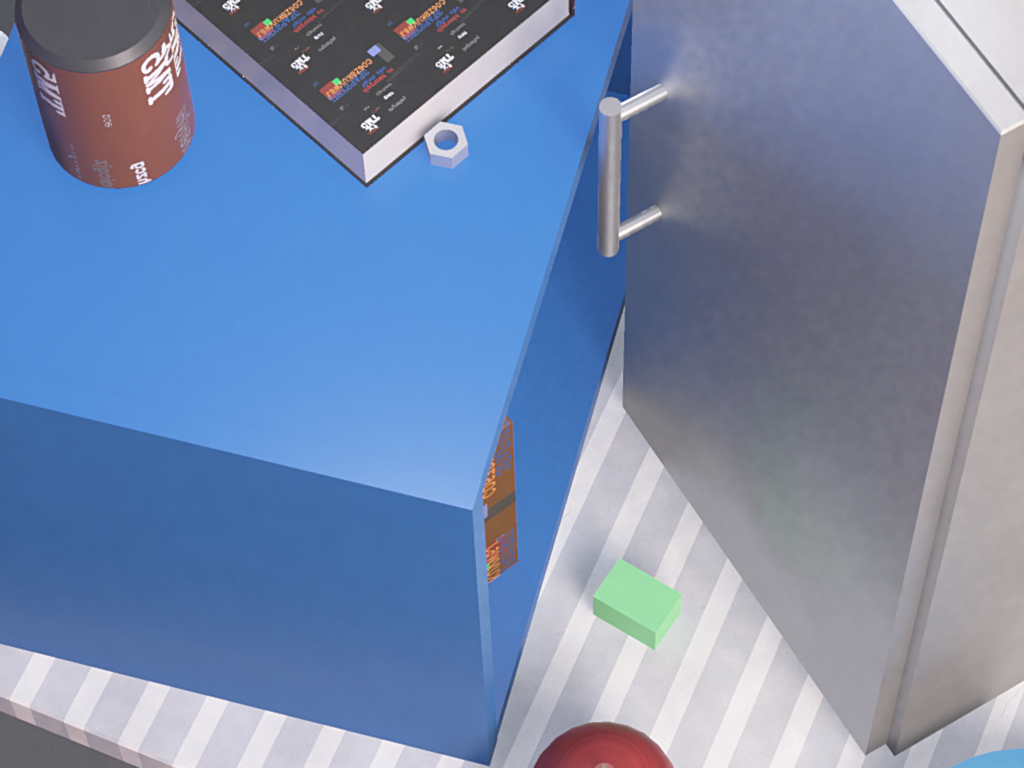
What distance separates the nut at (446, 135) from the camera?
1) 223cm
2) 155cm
2
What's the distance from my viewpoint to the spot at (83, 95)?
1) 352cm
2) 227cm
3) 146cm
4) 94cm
3
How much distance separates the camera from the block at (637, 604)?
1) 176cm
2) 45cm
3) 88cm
1
